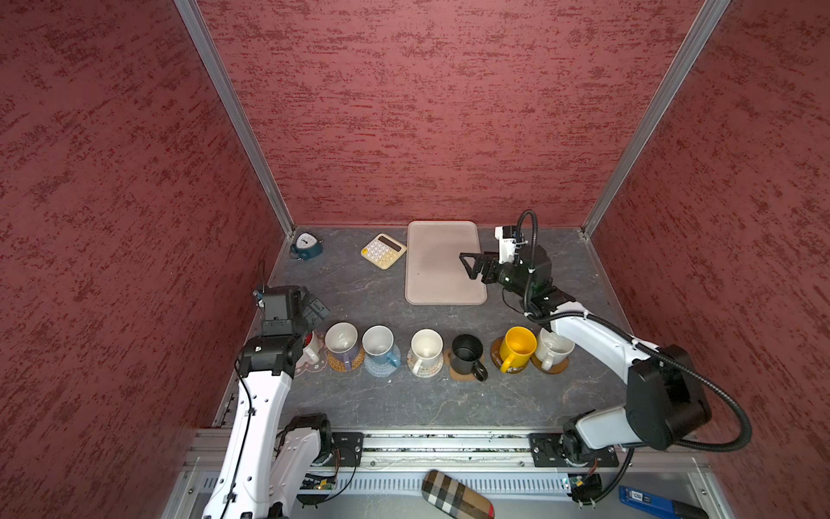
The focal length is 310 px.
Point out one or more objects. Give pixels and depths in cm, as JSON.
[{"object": "blue mug", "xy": [378, 341], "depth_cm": 88.7}, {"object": "yellow mug", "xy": [517, 346], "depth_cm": 90.0}, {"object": "dark brown glossy coaster", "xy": [495, 350], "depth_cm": 91.5}, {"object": "paw shaped cork coaster", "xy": [455, 377], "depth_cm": 87.1}, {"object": "black mug", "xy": [466, 349], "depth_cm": 90.1}, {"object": "brown round coaster", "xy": [556, 369], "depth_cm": 86.9}]
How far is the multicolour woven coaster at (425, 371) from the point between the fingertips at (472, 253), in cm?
35.4
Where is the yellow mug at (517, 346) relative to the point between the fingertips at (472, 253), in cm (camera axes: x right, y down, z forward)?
13.8, 26.5, 6.0
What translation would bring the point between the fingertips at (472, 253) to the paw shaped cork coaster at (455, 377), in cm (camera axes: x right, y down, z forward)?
-4.2, 34.4, 3.1
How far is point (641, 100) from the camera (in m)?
0.887
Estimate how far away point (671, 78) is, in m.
0.818
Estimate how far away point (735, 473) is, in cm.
68.1
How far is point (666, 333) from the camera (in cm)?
87.2
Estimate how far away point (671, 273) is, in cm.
86.1
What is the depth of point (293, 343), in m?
0.523
